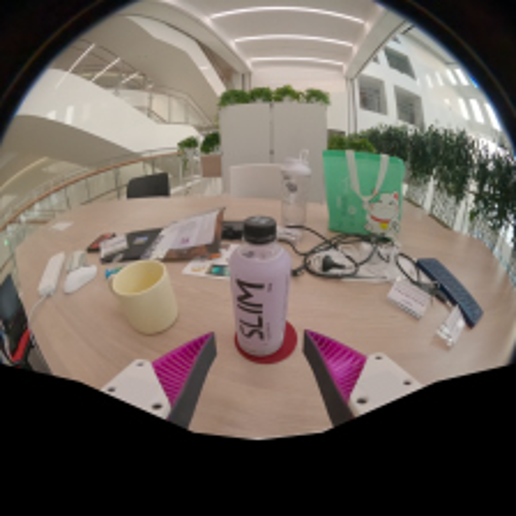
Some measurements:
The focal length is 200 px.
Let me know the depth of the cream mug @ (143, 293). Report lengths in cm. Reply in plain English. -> Looking through the camera, the cream mug @ (143, 293) is about 23.3 centimetres away.
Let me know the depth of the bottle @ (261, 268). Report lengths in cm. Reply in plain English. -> Looking through the camera, the bottle @ (261, 268) is about 17.8 centimetres away.
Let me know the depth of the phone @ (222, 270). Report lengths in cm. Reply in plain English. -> Looking through the camera, the phone @ (222, 270) is about 42.3 centimetres away.
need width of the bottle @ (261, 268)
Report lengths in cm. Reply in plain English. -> In reality, the bottle @ (261, 268) is 5.7 centimetres wide.
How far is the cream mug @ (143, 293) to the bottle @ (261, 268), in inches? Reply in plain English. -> A straight line from the cream mug @ (143, 293) to the bottle @ (261, 268) would be 6.7 inches long.
